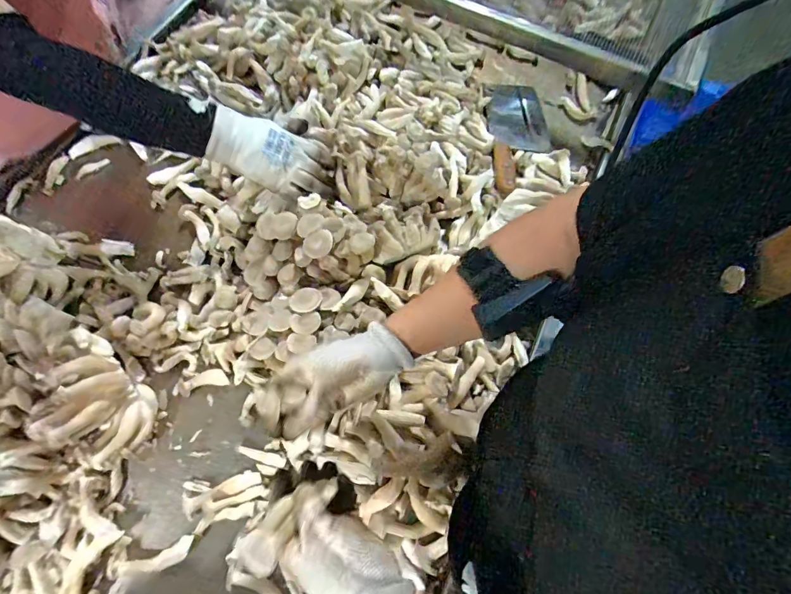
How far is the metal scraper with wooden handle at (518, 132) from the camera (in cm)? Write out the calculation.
Edges: (494, 86), (510, 192)
Physical span ≈ 18.4 cm
Apparent span = √((510 - 494)² + (192 - 86)²) = 107 px
Focal length ≈ 430 px
Distance from the camera = focal length × physical span / apparent span = 430 × 18.4 / 107 = 73.9 cm
